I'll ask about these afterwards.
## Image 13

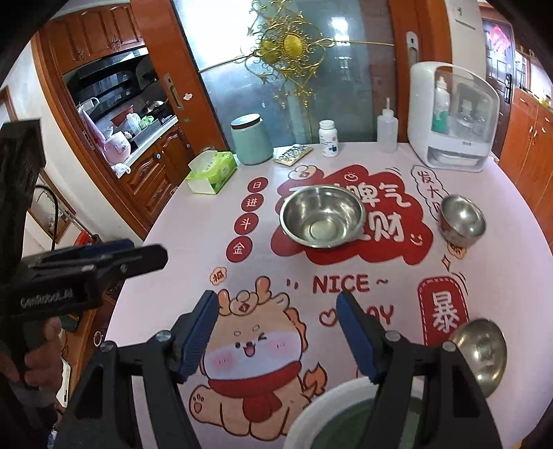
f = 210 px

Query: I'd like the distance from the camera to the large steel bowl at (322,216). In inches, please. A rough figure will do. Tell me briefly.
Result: I'd say 16 inches.
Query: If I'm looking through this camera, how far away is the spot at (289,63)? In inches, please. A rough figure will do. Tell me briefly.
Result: Looks like 18 inches.
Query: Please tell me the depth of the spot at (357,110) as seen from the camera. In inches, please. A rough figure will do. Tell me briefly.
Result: Roughly 21 inches.
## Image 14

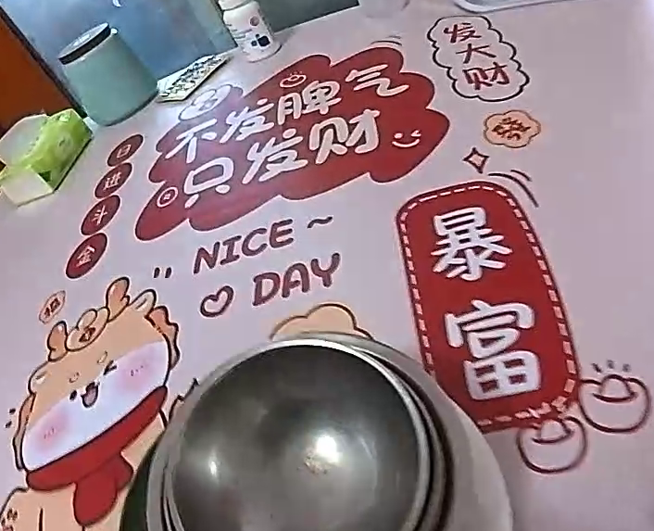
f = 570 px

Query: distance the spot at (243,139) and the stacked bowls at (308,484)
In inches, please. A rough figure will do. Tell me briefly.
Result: About 18 inches, straight-line.
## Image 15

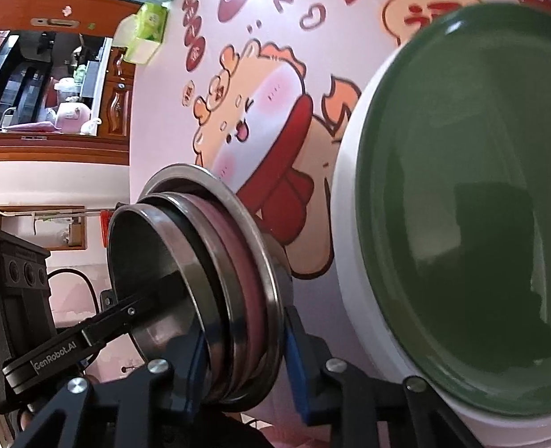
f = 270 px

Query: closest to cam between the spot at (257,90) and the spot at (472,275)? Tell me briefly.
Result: The nearer one is the spot at (472,275).
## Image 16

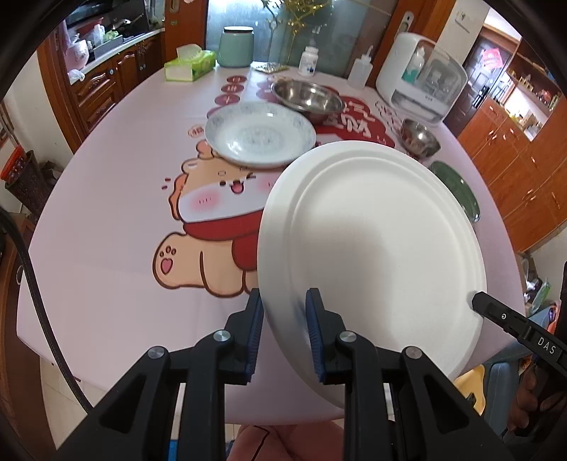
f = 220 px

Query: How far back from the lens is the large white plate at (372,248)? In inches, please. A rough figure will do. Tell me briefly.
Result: Roughly 6 inches from the viewpoint.
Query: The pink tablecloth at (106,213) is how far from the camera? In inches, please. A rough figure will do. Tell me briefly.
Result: Depth: 9 inches.
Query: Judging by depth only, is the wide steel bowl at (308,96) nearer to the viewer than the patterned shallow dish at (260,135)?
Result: nope
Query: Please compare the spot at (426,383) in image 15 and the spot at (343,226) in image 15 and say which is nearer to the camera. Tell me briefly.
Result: The spot at (426,383) in image 15 sits closer.
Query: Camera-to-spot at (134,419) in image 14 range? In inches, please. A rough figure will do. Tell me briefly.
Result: Depth: 15 inches.
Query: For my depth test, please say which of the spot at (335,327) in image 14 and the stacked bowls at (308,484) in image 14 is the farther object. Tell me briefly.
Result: the spot at (335,327) in image 14
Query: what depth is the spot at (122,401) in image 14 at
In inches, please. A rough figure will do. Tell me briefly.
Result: It's roughly 16 inches from the lens.
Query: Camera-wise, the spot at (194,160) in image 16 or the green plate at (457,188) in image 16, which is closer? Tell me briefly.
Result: Pretty sure it's the spot at (194,160) in image 16.
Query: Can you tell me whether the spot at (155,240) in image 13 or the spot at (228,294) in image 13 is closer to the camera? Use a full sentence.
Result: The spot at (228,294) in image 13 is closer to the camera.
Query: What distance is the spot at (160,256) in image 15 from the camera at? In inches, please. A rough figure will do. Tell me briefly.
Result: I'd estimate 7 inches.
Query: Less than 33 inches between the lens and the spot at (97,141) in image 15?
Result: nope
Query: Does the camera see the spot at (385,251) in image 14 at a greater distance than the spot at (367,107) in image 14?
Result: nope
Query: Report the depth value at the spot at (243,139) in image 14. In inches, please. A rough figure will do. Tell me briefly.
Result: The spot at (243,139) in image 14 sits about 24 inches away.
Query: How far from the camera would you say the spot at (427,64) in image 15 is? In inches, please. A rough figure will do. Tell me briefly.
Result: 4 inches, roughly.
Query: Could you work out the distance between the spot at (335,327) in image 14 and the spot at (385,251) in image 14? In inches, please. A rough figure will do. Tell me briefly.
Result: 3 inches or so.
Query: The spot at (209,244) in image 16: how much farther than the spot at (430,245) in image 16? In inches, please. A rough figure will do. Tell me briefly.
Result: by 3 inches
